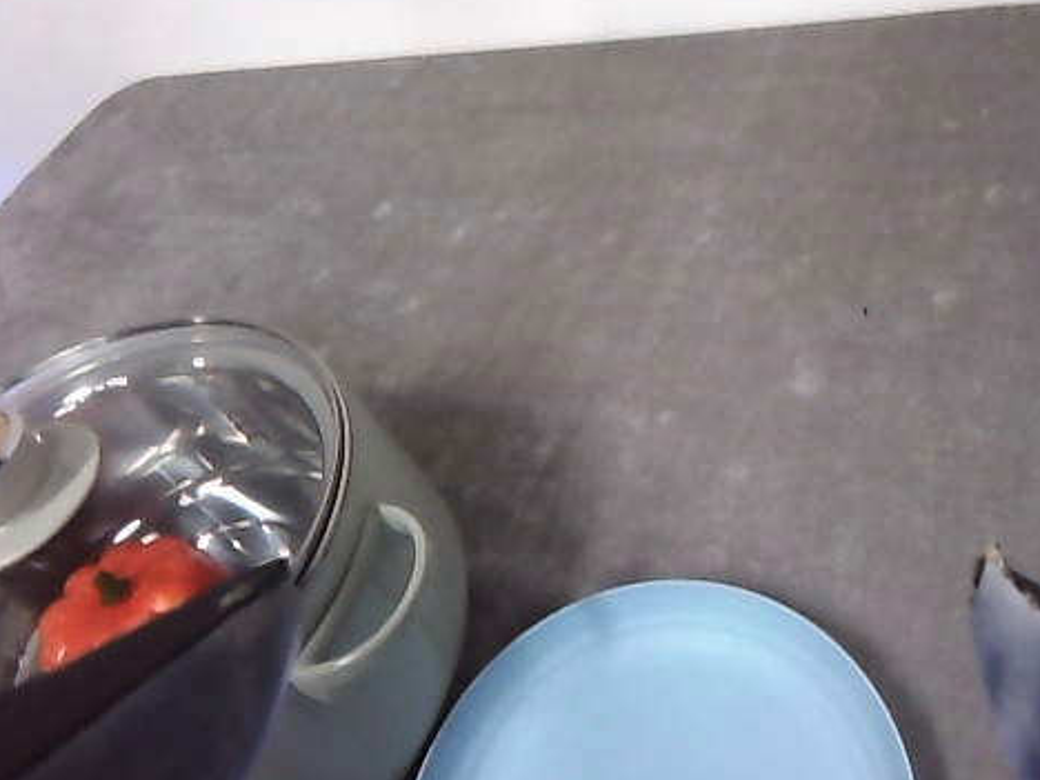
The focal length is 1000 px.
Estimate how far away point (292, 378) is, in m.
0.435
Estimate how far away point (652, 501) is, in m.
0.499
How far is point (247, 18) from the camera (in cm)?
89.1
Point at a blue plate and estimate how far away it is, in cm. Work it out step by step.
Location: (685, 714)
Edges: (430, 753), (905, 753)
Apparent span = 905 - 430 = 475 px
True span ≈ 19.2 cm
Distance = focal length · true span / apparent span = 1000 · 19.2 / 475 = 40.4 cm
